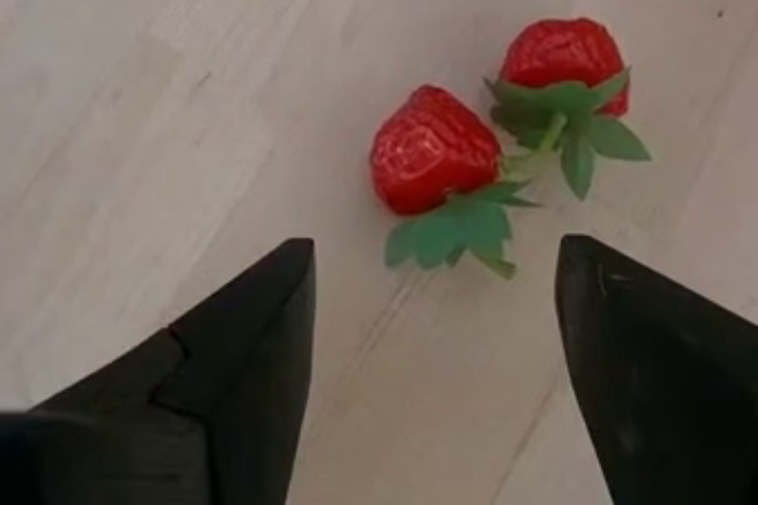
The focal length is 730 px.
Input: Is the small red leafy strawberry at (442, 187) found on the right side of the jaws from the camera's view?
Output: yes
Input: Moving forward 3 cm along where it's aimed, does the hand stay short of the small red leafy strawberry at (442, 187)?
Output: yes
